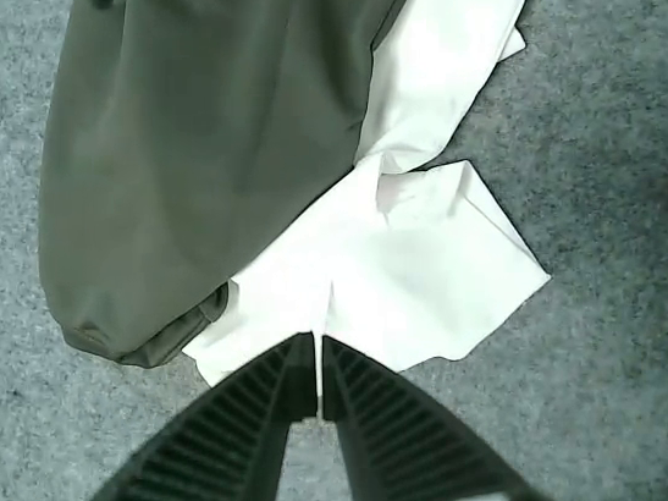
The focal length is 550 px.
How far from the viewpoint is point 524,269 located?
0.259m

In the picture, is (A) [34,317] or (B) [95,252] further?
(A) [34,317]

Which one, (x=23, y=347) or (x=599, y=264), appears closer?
(x=599, y=264)

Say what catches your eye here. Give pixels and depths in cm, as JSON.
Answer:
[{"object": "white shirt", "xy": [397, 265], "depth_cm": 25.2}, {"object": "olive shirt", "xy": [202, 131], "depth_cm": 24.0}]

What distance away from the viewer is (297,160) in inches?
9.49

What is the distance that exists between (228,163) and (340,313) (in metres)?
0.084

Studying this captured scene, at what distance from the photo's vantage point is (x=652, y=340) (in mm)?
253

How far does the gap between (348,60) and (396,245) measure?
0.083 metres

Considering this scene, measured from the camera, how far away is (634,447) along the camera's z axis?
254 mm

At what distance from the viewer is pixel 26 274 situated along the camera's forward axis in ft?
1.035

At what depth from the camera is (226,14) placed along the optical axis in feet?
0.796

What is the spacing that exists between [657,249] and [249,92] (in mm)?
198

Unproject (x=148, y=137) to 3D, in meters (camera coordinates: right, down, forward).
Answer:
(-0.080, -0.049, 0.241)

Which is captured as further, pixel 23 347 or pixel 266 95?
pixel 23 347

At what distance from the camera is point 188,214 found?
24.3 centimetres

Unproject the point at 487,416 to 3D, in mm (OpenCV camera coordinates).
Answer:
(75, 80, 266)

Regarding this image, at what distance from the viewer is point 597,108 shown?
10.11 inches

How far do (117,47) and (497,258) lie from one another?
202mm
